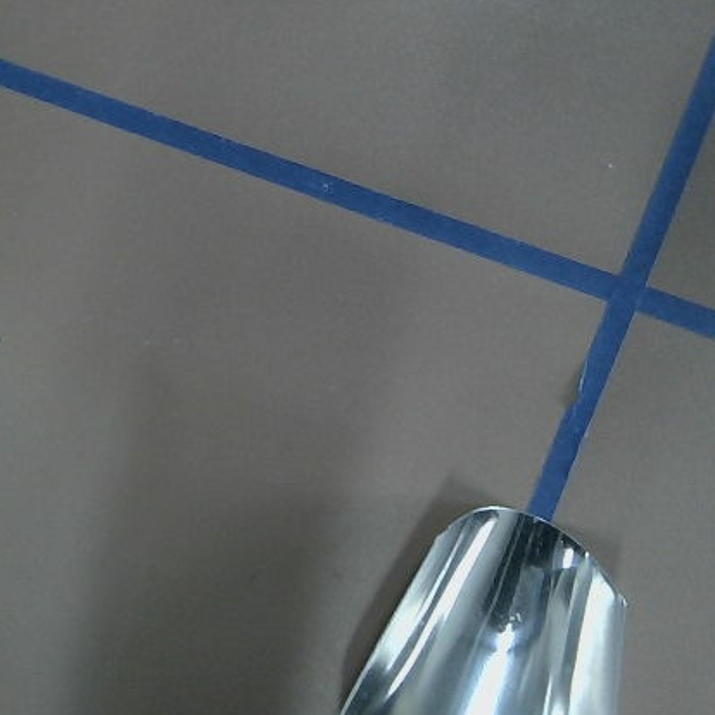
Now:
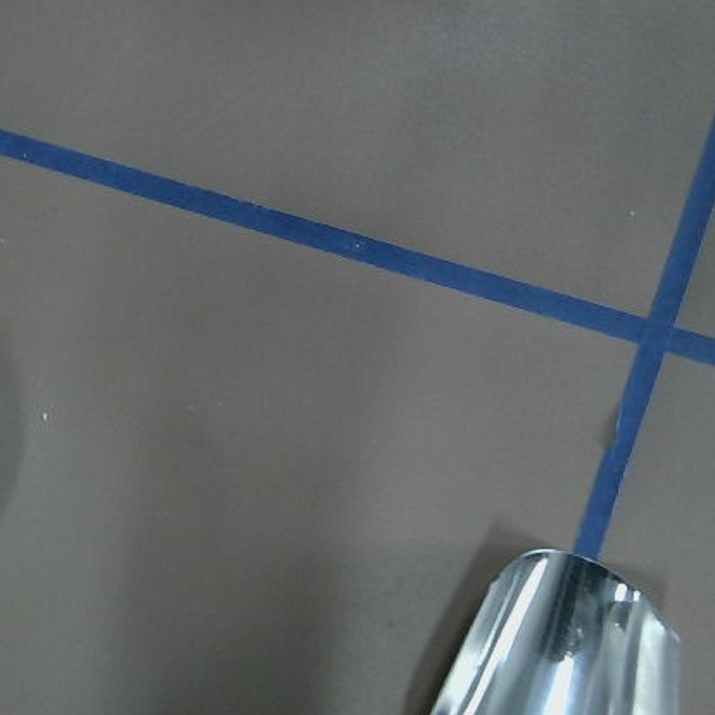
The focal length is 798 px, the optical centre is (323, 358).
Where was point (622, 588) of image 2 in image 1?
[570, 550]
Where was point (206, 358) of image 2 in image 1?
[164, 293]
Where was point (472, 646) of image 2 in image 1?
[413, 600]
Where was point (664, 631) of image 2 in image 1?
[612, 595]
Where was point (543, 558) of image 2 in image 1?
[492, 515]
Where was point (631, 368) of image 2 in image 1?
[599, 327]
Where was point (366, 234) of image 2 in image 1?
[335, 173]
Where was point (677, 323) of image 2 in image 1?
[650, 283]
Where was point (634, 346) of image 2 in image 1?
[603, 304]
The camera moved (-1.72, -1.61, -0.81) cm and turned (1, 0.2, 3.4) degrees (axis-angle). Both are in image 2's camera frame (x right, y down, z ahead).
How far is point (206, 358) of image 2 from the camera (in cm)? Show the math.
Same point in image 1: (164, 293)
Lens distortion: small
With the camera's turn undone = (164, 293) rotated by (-1, -0.2, -3.4) degrees = (158, 317)
Shift in x = 158 - 206 = -48 px
Pixels from centre = 158 - 323 = -165 px
Depth = (focal length * move right - pixels from centre * move ahead) / shift = (798 * (-1.72) - (-165) * (-0.81)) / (-48) = (-1372.56 - 133.65) / (-48) = -1506.21 / (-48) = 31.4 cm
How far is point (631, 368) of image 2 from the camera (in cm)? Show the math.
Same point in image 1: (599, 327)
Lens distortion: small
With the camera's turn undone = (599, 327) rotated by (-1, -0.2, -3.4) degrees = (594, 325)
Shift in y = 325 - 368 = -43 px
Pixels from centre = 325 - 358 = -33 px
Depth = (focal length * move down - pixels from centre * move ahead) / shift = (798 * (-1.61) - (-33) * (-0.81)) / (-43) = (-1284.78 - 26.73) / (-43) = -1311.51 / (-43) = 30.5 cm
